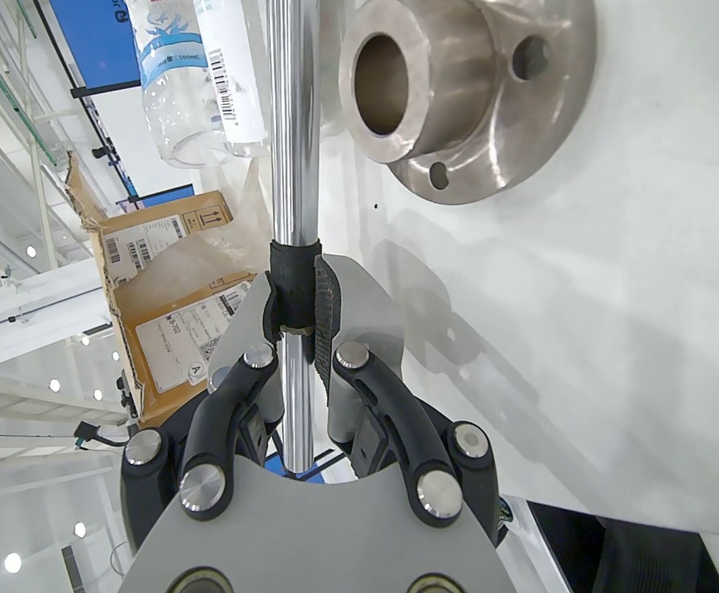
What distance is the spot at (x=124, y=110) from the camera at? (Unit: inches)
Roughly 101.0 in.

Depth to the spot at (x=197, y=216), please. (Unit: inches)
Its depth is about 15.0 in.

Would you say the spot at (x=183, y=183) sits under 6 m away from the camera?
Yep

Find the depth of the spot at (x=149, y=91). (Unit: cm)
Looks like 15.2 cm.

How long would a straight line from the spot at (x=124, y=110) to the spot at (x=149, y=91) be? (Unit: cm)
About 351.3 cm.

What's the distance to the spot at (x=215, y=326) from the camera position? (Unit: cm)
Looks like 33.9 cm.

